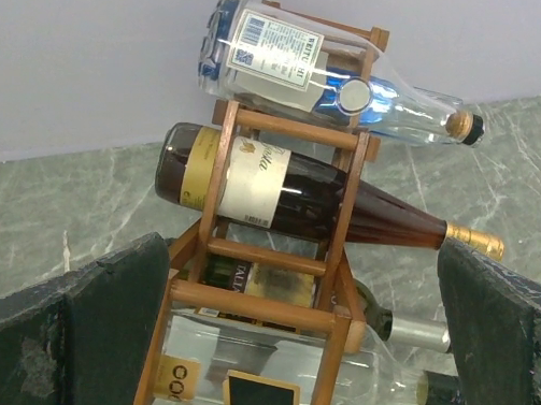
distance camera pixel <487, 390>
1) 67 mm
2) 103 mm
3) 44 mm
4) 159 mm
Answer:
2) 103 mm
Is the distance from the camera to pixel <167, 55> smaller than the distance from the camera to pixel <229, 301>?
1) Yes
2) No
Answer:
2) No
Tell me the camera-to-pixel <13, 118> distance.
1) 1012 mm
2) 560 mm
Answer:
2) 560 mm
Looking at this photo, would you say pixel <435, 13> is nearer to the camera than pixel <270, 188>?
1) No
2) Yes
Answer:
1) No
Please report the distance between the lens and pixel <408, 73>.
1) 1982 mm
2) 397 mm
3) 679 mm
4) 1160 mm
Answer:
3) 679 mm
